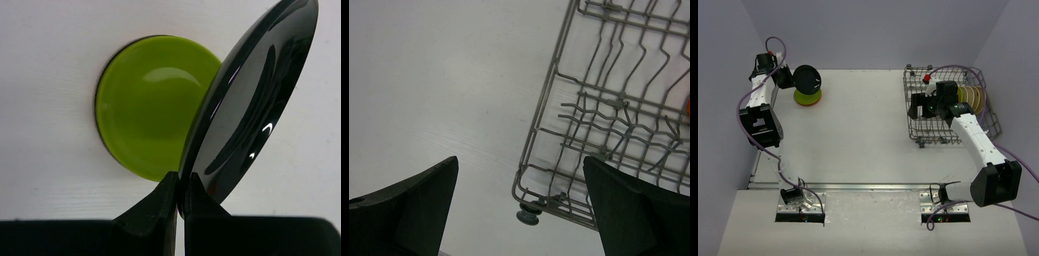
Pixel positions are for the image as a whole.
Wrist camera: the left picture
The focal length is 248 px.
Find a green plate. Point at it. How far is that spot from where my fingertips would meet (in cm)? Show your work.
Where the fingertips would meet: pixel (182, 177), depth ≈ 14.9 cm
Green plate: pixel (146, 108), depth ≈ 25.7 cm
Forward = object depth − fingertip depth = 25.7 − 14.9 = 10.8 cm
Right of the fingertips ≈ -4.2 cm
Down from the fingertips ≈ -6.0 cm
Straight-line distance = √(forward² + right² + down²) = √(10.8² + (-4.2)² + (-6.0)²) = 13.0 cm
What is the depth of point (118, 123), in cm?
24.8
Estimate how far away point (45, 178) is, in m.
0.254
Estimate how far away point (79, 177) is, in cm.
26.5
